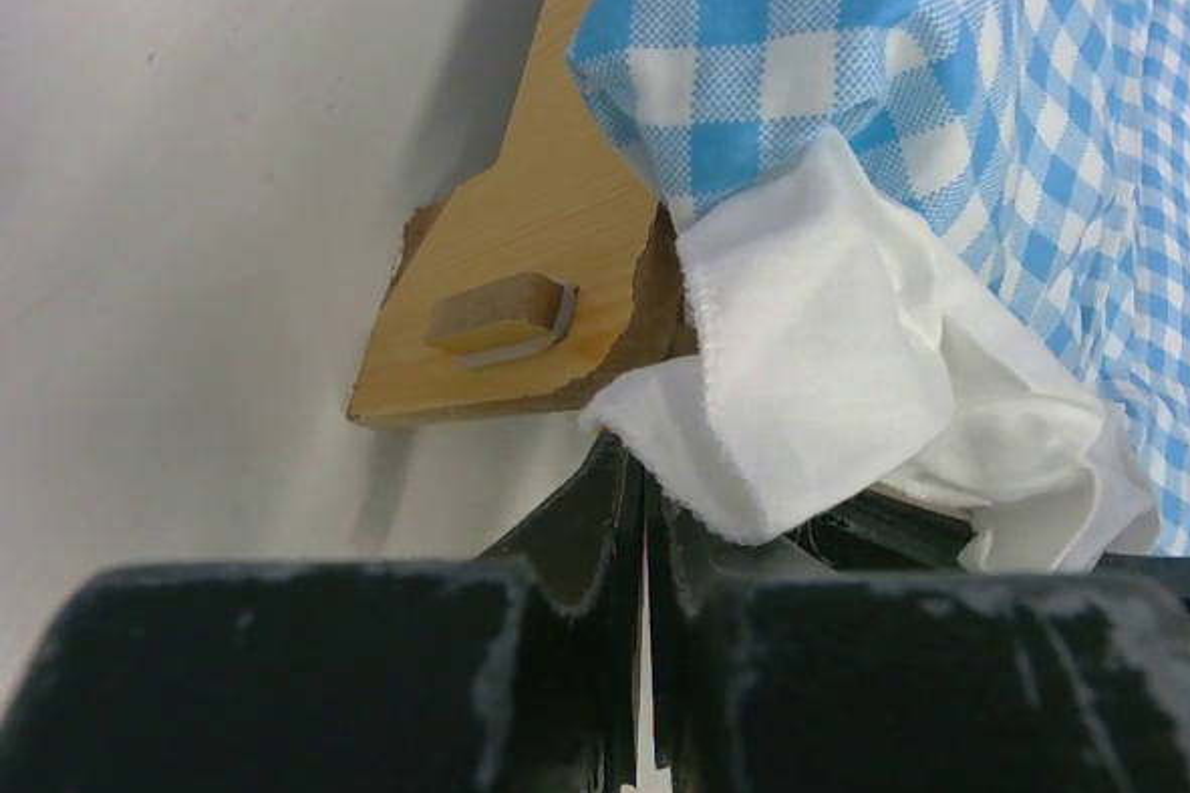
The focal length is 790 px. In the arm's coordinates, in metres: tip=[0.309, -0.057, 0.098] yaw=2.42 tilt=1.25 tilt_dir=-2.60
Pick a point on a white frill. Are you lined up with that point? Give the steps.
White frill: pixel (806, 339)
Going straight down, the gripper lands at: (643, 417)
Gap right in the picture ≈ -0.016 m (measured parallel to the ground, though from here the point appears right of the landing spot)
Gap up in the picture ≈ 0.005 m
Picture right, in the arm's axes = (cos(yaw), sin(yaw)) = (cos(2.42), sin(2.42)) = (-0.751, 0.661)
Picture up, in the arm's axes = (-sin(yaw), cos(yaw)) = (-0.661, -0.751)
Move = gap right · picture right + gap up · picture up = -0.016 · (-0.751, 0.661) + 0.005 · (-0.661, -0.751) = (0.009, -0.014) m
Goal = tip + move = (0.309, -0.057) + (0.009, -0.014) = (0.318, -0.071) m
Length of the move = √(0.009² + (-0.014)²) = 0.017 m
Lined up (within 0.02 m)? 0.017 < 0.02, so yes
